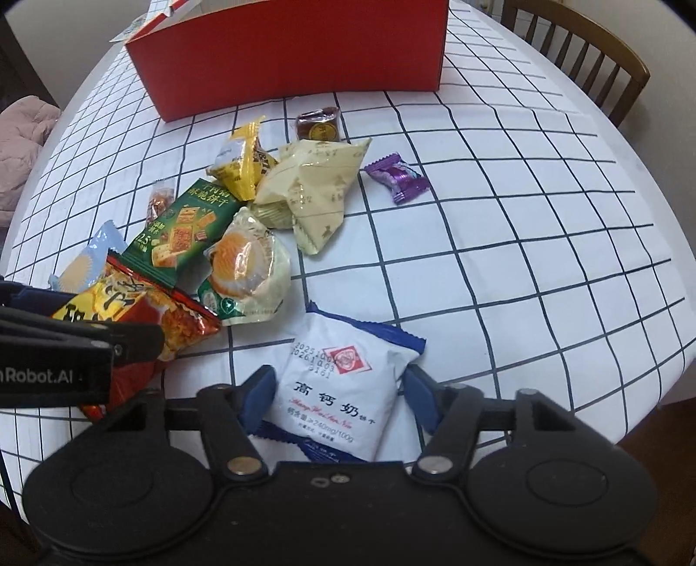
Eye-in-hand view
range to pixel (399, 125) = 24.3 centimetres.
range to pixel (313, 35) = 20.2 centimetres.
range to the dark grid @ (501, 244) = 19.5 centimetres.
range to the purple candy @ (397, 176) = 20.7 centimetres.
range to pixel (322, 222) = 19.0 centimetres.
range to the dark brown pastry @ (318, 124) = 20.4 centimetres.
